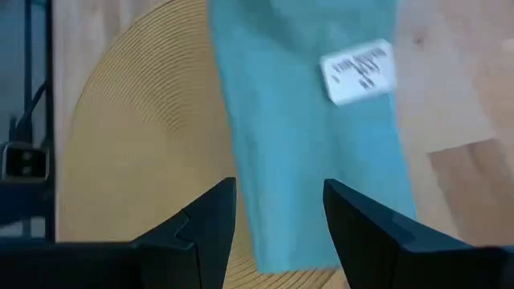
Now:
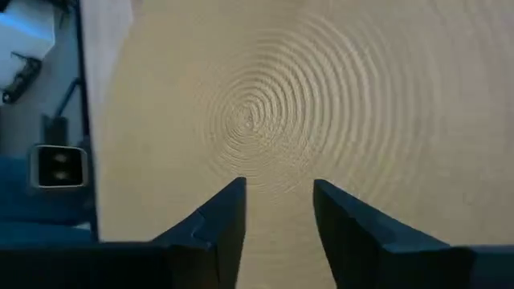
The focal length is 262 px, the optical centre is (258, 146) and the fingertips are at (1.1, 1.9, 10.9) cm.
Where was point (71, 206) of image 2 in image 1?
[32, 200]
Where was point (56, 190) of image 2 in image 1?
[22, 182]
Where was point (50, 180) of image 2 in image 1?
[17, 173]
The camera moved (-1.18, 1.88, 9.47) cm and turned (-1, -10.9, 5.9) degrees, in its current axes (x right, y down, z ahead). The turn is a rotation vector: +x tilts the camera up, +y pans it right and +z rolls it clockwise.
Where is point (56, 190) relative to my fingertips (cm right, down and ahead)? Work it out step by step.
Same point in image 1: (22, 182)
Lens distortion: small
With the camera's turn undone = (22, 182) rotated by (1, 10.9, -5.9) degrees = (104, 191)
Disparity in x = 104 - 56 = 48 px
Pixels from centre = 104 - 258 = -154 px
Depth = (focal length * move right - pixels from centre * move ahead) / disparity = (262 * (-1.18) - (-154) * 9.47) / 48 = (-309.16 - (-1458.38)) / 48 = 1149.22 / 48 = 23.9 cm
Right of the camera: about -18.6 cm
Down from the camera: about 4.1 cm
Offset = (right, down, depth) - fingertips = (-18.6, 4.1, 23.9) - (1.1, 1.9, 10.9) = (-19.7, 2.2, 13.0) cm
Between the fingers? no
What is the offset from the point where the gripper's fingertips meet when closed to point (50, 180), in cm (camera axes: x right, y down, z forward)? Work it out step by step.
Same point in image 1: (17, 173)
Lens distortion: small
With the camera's turn undone = (17, 173) rotated by (1, 10.9, -5.9) degrees = (100, 184)
Disparity in x = 100 - 50 = 50 px
Pixels from centre = 100 - 258 = -158 px
Depth = (focal length * move right - pixels from centre * move ahead) / disparity = (262 * (-1.18) - (-158) * 9.47) / 50 = (-309.16 - (-1496.26)) / 50 = 1187.1 / 50 = 23.7 cm
Right of the camera: about -19.0 cm
Down from the camera: about 3.1 cm
Offset = (right, down, depth) - fingertips = (-19.0, 3.1, 23.7) - (1.1, 1.9, 10.9) = (-20.1, 1.2, 12.8) cm
Between the fingers? no
